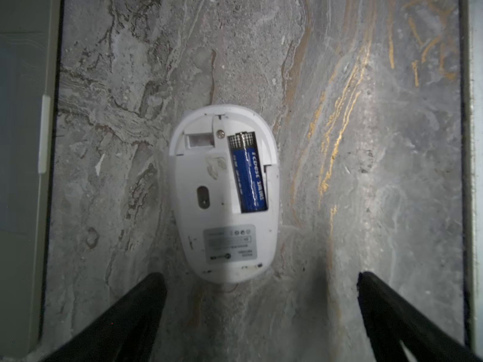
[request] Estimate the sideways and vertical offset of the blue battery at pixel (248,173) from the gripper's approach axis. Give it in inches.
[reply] To center the blue battery at pixel (248,173) on the tool axis, the gripper moves 0.3 inches to the left and 1.5 inches up.
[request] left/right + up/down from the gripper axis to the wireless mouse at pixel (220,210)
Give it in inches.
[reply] Shift 0.9 inches to the left and 0.8 inches up.
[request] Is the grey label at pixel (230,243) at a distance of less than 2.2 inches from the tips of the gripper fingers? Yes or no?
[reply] yes
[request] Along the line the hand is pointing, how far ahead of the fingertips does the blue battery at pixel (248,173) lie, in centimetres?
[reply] Close to 3.5 centimetres.
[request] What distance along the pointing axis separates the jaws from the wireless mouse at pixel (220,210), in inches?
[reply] About 1.1 inches.
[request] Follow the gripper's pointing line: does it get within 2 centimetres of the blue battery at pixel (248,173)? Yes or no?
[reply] no
